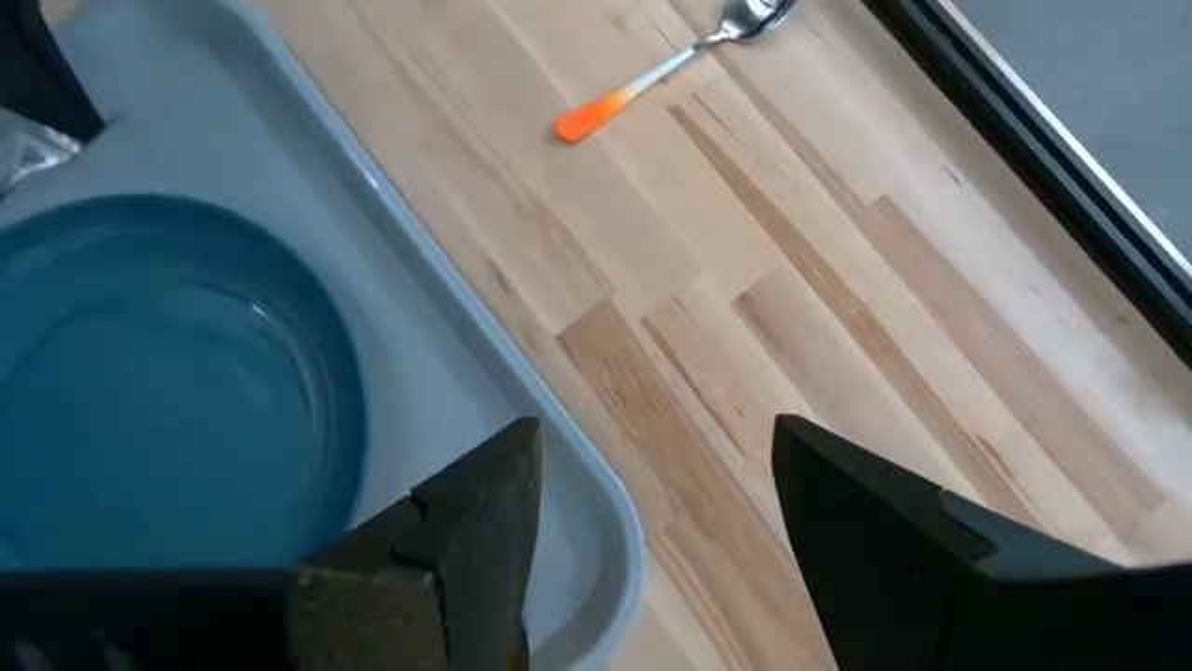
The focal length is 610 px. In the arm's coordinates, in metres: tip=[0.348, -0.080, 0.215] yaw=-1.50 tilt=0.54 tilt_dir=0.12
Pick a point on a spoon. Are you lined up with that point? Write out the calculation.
Spoon: at (734, 28)
Where the gripper would land: (636, 445)
Offset right in the picture ≈ 0.059 m
Offset up in the picture ≈ 0.246 m
Picture right, in the arm's axes = (cos(yaw), sin(yaw)) = (cos(-1.50), sin(-1.50)) = (0.071, -0.997)
Picture up, in the arm's axes = (-sin(yaw), cos(yaw)) = (0.997, 0.071)
Move = offset right * picture right + offset up * picture up = 0.059 * (0.071, -0.997) + 0.246 * (0.997, 0.071) = (0.249, -0.041) m
Goal = tip + move = (0.348, -0.080) + (0.249, -0.041) = (0.597, -0.121) m
Distance to move = sqrt(0.249^2 + (-0.041)^2) = 0.252 m
Lined up (within 0.02 m)? 0.252 >= 0.02, so no
